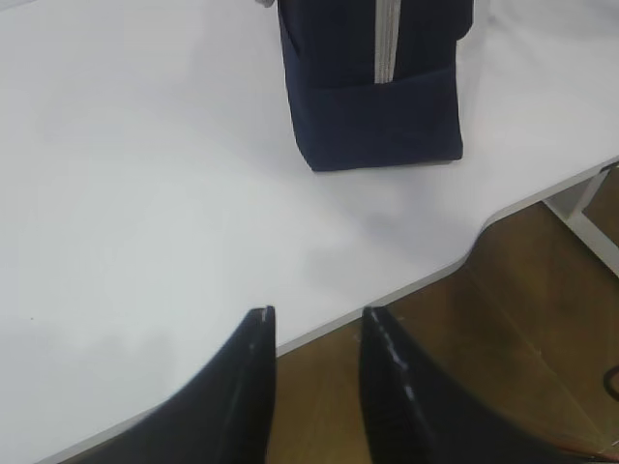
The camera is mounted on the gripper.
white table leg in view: yes
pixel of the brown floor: <484, 367>
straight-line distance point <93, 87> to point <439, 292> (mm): 892
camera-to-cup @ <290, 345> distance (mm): can't see any cup
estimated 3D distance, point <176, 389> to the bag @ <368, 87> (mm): 254
